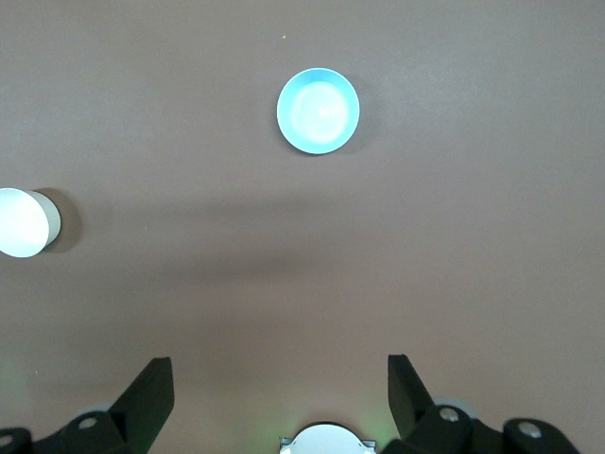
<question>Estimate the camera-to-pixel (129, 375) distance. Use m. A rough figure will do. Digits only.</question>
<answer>0.71</answer>
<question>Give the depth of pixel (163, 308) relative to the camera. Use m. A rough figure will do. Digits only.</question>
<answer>0.67</answer>
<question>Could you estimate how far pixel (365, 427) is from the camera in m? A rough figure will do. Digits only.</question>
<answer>0.69</answer>
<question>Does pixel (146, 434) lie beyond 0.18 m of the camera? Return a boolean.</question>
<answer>False</answer>
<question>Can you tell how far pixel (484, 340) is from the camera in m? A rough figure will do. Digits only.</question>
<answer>0.63</answer>
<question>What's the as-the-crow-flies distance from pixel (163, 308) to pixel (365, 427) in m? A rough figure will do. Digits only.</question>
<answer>0.44</answer>
